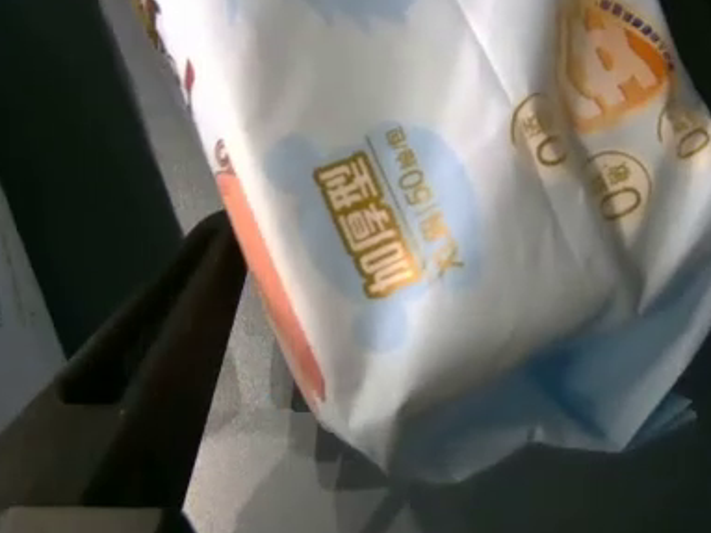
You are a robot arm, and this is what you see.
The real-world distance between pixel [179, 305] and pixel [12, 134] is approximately 9.9 cm.
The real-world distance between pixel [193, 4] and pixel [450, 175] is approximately 3.8 cm.
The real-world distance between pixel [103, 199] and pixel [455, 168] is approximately 12.6 cm.
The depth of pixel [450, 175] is 7.0 cm.
